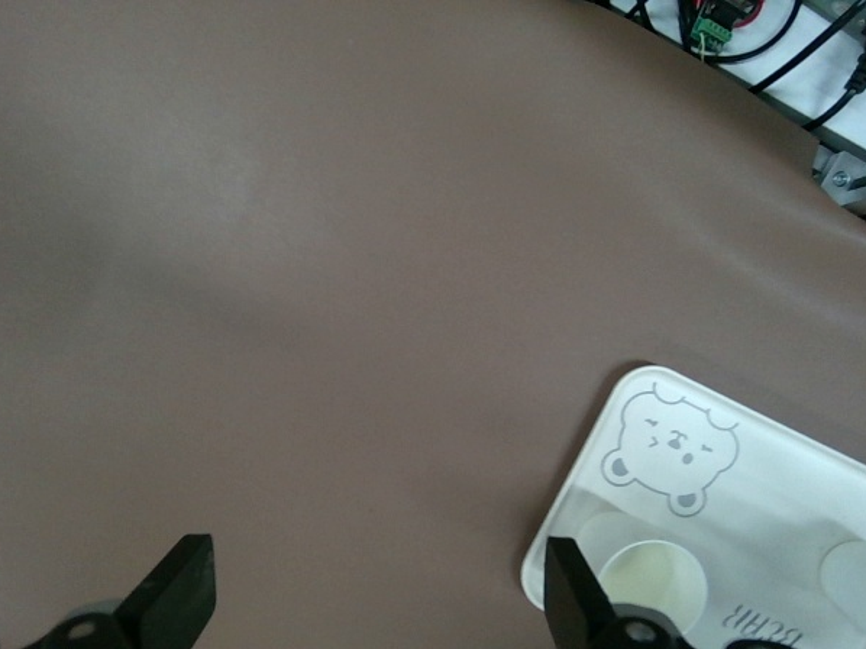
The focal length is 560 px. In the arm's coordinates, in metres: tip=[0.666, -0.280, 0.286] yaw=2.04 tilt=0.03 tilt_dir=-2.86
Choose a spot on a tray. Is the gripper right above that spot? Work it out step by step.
Tray: at (772, 477)
Spot straight below the gripper: (400, 411)
Offset right in the picture: about 0.302 m
Offset up in the picture: about -0.062 m
Picture right, in the arm's axes = (cos(yaw), sin(yaw)) = (cos(2.04), sin(2.04)) = (-0.452, 0.892)
Picture up, in the arm's axes = (-sin(yaw), cos(yaw)) = (-0.892, -0.452)
Move = offset right * picture right + offset up * picture up = 0.302 * (-0.452, 0.892) + (-0.062) * (-0.892, -0.452) = (-0.081, 0.297) m
Goal = tip + move = (0.666, -0.280) + (-0.081, 0.297) = (0.585, 0.017) m
Length of the move = sqrt((-0.081)^2 + 0.297^2) = 0.308 m
Lined up (within 0.02 m)? 0.308 >= 0.02, so no
